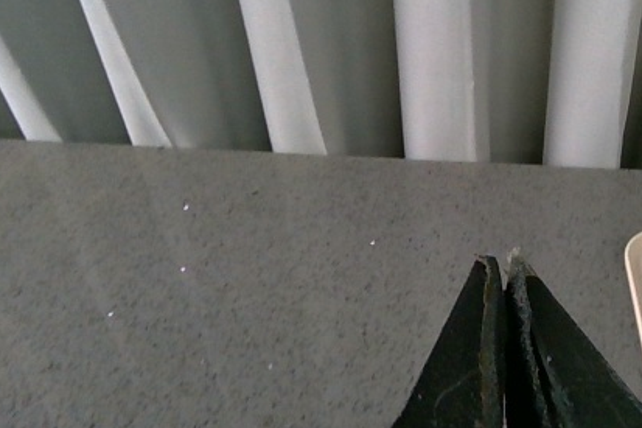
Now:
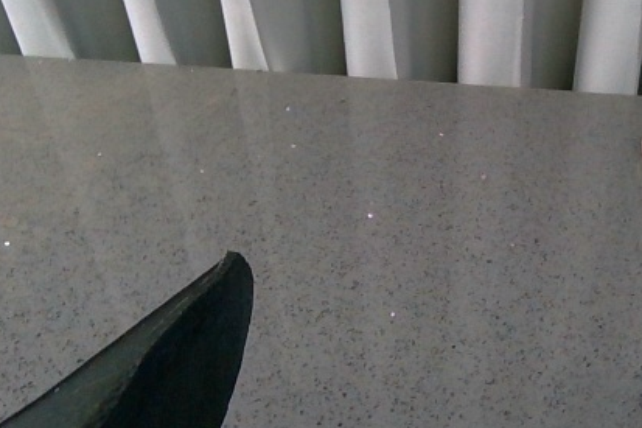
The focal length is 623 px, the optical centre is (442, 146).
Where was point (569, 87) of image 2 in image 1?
[538, 160]
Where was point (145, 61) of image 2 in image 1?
[27, 137]
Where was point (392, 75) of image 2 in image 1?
[320, 151]
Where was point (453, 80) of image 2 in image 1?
[397, 153]
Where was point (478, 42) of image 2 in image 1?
[422, 112]
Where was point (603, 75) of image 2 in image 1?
[578, 146]
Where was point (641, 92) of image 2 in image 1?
[624, 165]
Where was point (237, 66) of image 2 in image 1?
[135, 141]
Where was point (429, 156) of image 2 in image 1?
[354, 280]
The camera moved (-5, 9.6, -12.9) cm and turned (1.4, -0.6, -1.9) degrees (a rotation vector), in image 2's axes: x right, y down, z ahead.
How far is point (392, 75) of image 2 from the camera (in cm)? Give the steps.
Same point in image 1: (320, 151)
Lens distortion: small
With the camera's turn undone = (320, 151) rotated by (-1.4, 0.6, 1.9) degrees = (326, 162)
Disparity in y = 162 - 75 = 87 px
Pixels from centre = 162 - 146 = 16 px
Depth = (focal length · move down - pixels from centre · move ahead) / disparity = (623 · 9.6 - 16 · (-12.9)) / 87 = (5980.8 - (-206.4)) / 87 = 6187.2 / 87 = 71.1 cm
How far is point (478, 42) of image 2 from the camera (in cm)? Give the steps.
Same point in image 1: (422, 112)
Lens distortion: small
With the camera's turn undone = (422, 112) rotated by (-1.4, 0.6, 1.9) degrees = (429, 127)
Disparity in y = 127 - 42 = 85 px
Pixels from centre = 127 - 146 = -19 px
Depth = (focal length · move down - pixels from centre · move ahead) / disparity = (623 · 9.6 - (-19) · (-12.9)) / 85 = (5980.8 - 245.1) / 85 = 5735.7 / 85 = 67.5 cm
